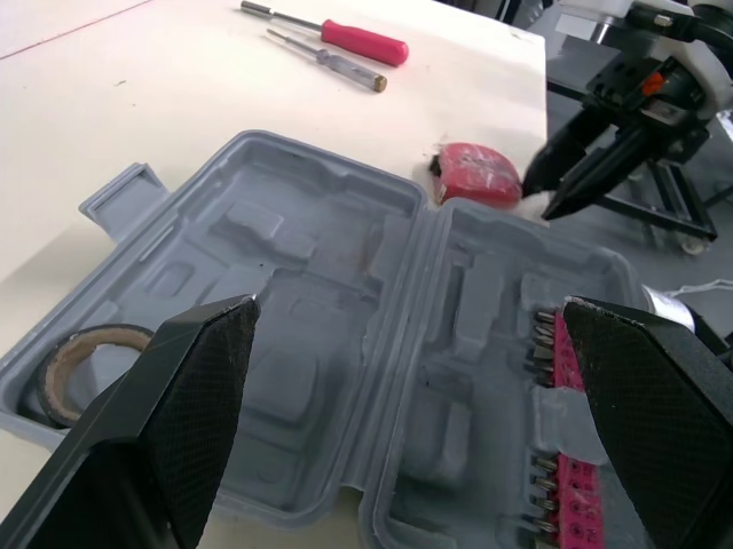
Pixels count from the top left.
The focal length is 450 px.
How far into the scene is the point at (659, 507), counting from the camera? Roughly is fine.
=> Maybe 7 cm.
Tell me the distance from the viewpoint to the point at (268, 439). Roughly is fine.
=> Depth: 16 cm.
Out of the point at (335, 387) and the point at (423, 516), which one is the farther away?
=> The point at (335, 387) lies farther out.
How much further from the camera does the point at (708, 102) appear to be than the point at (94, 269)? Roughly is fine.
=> My estimate is 3 cm.
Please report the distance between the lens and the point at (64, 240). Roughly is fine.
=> 21 cm, roughly.
